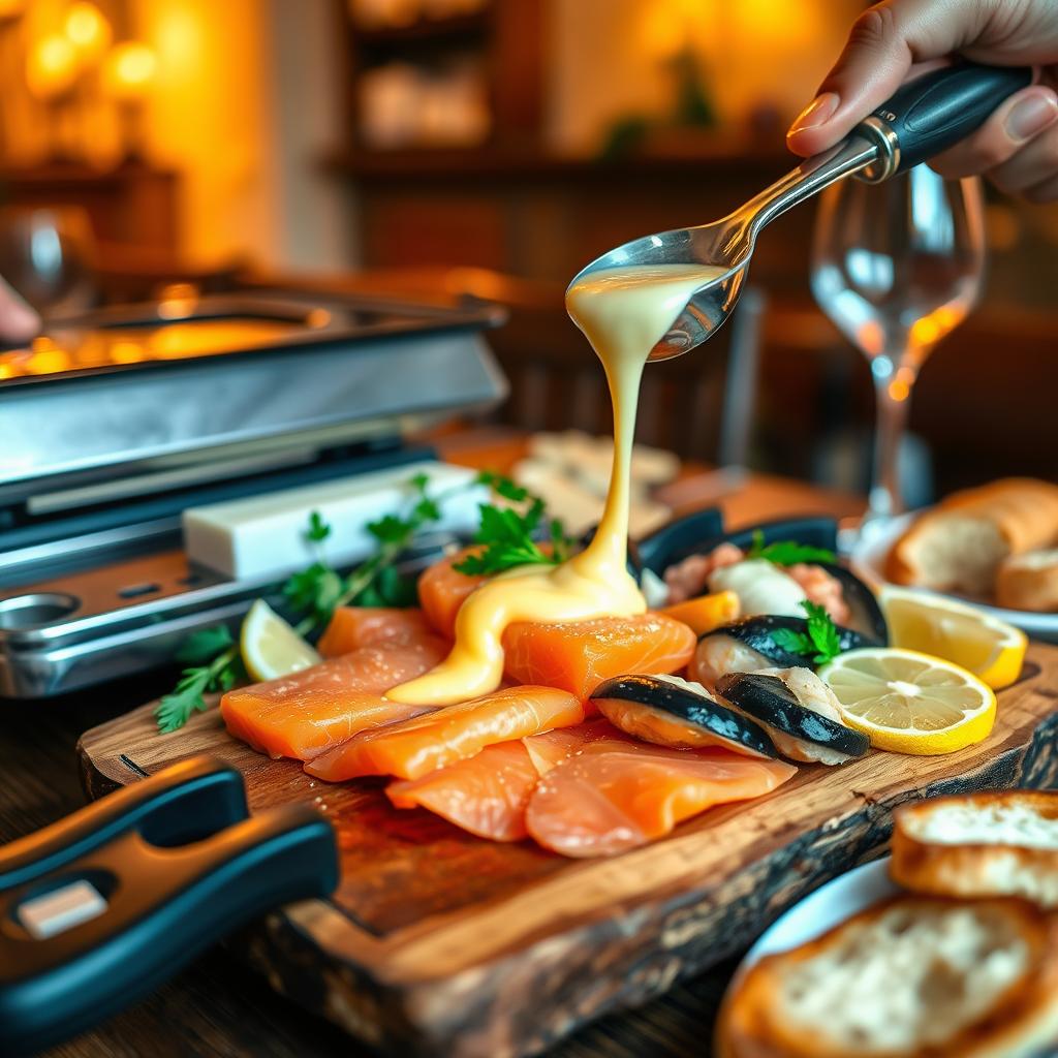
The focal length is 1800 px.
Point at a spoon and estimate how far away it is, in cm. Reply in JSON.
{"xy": [856, 155], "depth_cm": 63.9}
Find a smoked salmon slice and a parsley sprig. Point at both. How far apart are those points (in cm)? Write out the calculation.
Smoked salmon slice: at (448, 734), depth ≈ 56.9 cm
Parsley sprig: at (358, 585), depth ≈ 70.2 cm
Difference in the image plane ≈ 5.9 cm
Depth difference = 70.2 − 56.9 = 13.3 cm
Total distance = √(difference in the image plane² + depth difference²) = √(5.9² + 13.3²) = 14.5 cm
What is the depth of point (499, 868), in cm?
53.1
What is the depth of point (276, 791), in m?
0.581
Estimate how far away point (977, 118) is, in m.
0.679
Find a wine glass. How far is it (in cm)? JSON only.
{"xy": [897, 289], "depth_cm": 79.2}
